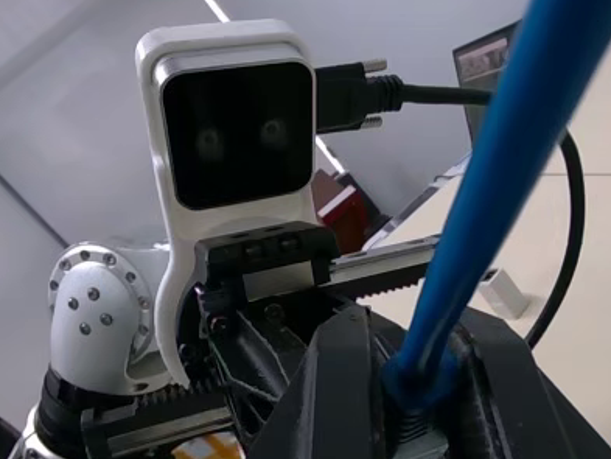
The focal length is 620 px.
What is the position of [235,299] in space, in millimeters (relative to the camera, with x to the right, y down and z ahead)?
(-19, 19, 166)

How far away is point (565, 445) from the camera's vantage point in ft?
0.199

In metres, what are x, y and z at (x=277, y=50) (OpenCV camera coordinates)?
(-0.007, -0.048, 0.171)

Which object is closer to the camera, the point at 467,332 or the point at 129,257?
the point at 467,332

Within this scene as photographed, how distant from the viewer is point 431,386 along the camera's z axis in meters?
0.074

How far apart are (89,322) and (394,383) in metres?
0.217

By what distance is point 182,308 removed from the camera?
189mm

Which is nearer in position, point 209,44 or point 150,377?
point 209,44

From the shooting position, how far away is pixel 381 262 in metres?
0.187

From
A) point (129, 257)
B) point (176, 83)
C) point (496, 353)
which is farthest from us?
point (129, 257)

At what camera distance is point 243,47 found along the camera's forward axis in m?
0.170

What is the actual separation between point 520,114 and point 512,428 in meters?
0.033

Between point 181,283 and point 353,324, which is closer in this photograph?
point 353,324

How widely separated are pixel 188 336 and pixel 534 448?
0.479ft

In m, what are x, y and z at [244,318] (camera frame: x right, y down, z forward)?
(-0.016, 0.023, 0.160)

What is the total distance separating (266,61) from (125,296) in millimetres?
135

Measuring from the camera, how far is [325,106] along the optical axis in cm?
19.3

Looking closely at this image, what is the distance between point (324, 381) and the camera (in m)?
0.069

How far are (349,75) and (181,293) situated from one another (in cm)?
8.5

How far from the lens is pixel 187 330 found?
0.192 metres

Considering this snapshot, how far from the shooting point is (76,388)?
27.9 cm

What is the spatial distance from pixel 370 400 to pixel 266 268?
0.103 metres

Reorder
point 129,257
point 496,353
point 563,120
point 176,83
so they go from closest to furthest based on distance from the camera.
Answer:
point 563,120 < point 496,353 < point 176,83 < point 129,257
